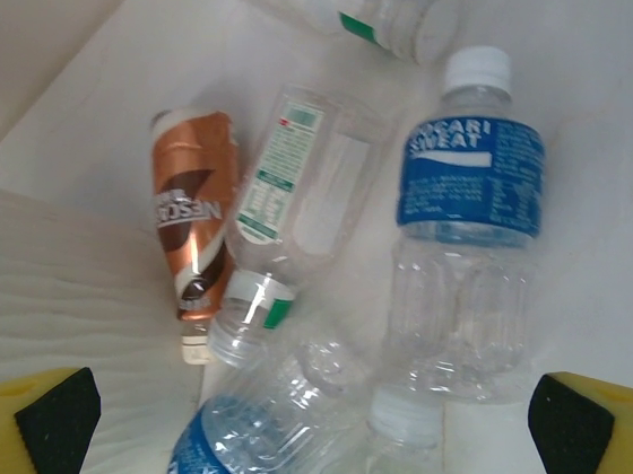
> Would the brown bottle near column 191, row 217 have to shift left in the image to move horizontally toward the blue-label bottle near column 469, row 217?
no
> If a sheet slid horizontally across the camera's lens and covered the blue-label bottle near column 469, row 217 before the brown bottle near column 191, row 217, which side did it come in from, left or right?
right
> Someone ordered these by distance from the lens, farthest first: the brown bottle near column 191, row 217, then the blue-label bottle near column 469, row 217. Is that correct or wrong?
correct
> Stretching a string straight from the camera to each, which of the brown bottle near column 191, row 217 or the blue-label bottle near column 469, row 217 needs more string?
the brown bottle
